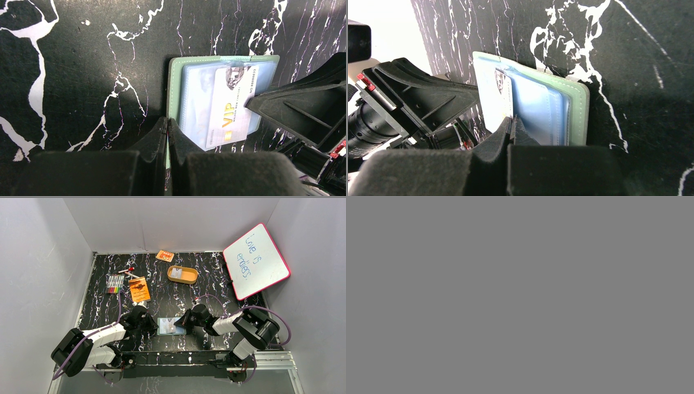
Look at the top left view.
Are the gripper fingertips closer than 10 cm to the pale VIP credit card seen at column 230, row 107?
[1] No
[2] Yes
[2] Yes
